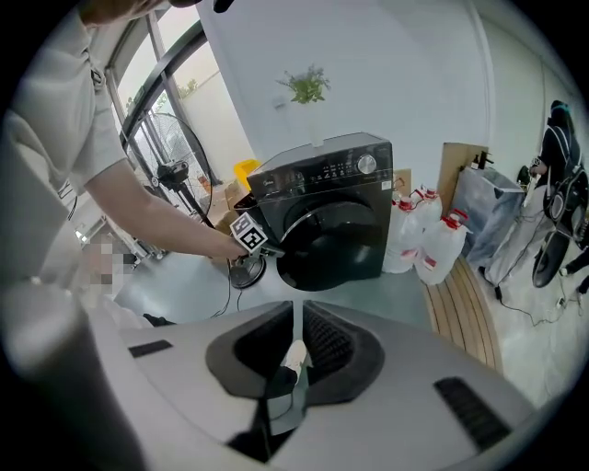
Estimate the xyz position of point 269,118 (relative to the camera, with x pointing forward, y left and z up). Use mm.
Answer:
(926, 240, 947)

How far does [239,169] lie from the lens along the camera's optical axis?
4.106 ft

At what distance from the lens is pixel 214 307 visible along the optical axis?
1.065m

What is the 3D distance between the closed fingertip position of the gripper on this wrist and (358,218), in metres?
0.530

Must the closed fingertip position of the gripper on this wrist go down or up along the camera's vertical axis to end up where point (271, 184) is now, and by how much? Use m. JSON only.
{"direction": "up", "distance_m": 0.261}

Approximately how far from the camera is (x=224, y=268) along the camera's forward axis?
142.8cm

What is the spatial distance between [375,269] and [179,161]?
1423 mm

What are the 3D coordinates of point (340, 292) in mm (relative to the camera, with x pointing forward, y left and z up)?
(890, -290, -402)

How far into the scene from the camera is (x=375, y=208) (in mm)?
528

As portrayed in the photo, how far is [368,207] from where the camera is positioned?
0.522 meters

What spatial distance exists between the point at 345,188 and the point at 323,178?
0.091 m

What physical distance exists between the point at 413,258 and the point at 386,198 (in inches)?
23.53

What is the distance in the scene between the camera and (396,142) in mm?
840

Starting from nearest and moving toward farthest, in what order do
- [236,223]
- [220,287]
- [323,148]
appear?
1. [236,223]
2. [323,148]
3. [220,287]

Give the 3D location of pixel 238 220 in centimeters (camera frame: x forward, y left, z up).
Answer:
(37.5, 17.0, 4.0)

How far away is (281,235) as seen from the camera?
0.763 m

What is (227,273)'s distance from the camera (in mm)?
1349

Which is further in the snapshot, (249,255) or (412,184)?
(412,184)

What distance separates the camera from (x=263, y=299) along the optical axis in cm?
102.7

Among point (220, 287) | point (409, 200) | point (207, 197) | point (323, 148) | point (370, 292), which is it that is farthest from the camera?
point (207, 197)

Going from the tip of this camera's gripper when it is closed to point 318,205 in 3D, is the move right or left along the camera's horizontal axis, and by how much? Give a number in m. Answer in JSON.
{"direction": "right", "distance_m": 0.092}

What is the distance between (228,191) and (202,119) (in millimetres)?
993

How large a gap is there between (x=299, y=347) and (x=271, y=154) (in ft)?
4.821

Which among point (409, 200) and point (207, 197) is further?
point (207, 197)

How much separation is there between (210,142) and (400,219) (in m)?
2.077

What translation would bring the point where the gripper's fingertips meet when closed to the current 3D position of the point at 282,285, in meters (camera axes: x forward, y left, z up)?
(0.972, 0.119, -0.361)

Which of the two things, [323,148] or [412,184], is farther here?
[412,184]
